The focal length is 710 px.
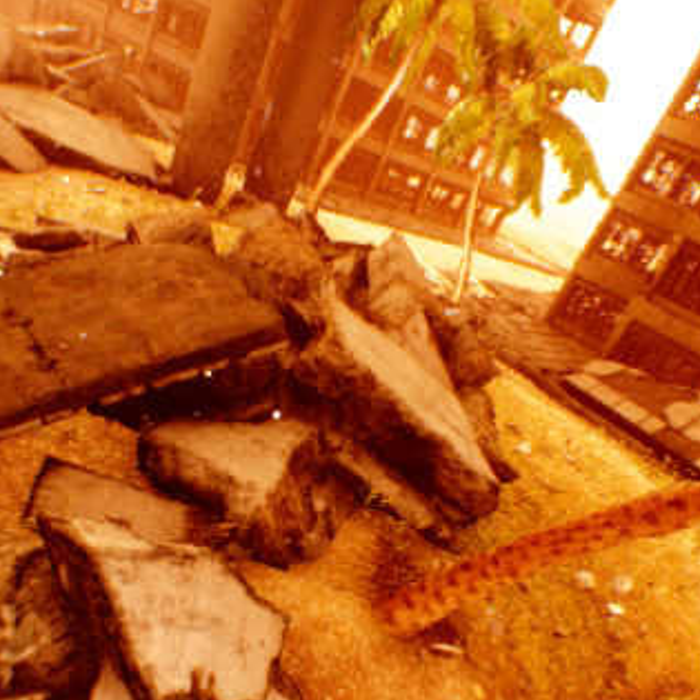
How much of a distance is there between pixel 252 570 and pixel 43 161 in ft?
50.2

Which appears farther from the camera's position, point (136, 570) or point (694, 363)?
point (694, 363)

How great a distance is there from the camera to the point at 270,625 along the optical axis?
5.10m

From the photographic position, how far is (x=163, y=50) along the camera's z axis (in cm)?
4189

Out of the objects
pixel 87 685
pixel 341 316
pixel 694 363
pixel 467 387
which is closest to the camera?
pixel 87 685

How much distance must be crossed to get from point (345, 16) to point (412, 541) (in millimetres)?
19143

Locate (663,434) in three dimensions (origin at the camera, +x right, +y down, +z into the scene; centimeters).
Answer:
(947, 275, 2228)

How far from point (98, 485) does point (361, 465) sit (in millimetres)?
3263

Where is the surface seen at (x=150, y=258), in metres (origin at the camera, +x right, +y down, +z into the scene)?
(-2.46, -1.04, 8.89)

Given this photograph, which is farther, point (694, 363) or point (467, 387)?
point (694, 363)

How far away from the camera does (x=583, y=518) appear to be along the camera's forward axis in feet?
21.1

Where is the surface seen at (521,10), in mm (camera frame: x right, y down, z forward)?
(5001, -9815, 24328)

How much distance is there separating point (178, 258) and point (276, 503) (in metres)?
3.40

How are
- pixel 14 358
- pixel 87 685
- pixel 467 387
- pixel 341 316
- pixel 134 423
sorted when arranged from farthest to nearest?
pixel 467 387 > pixel 341 316 > pixel 134 423 > pixel 14 358 > pixel 87 685

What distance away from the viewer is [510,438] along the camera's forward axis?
15.0 meters

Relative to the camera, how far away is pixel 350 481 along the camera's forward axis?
28.8ft

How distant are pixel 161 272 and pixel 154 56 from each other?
38006 millimetres

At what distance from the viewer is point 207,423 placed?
8.35m

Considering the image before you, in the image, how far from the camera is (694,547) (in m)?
14.4

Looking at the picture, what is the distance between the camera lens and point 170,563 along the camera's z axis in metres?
4.72

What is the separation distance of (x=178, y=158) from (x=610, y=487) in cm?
1543

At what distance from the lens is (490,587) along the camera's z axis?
6.70 m
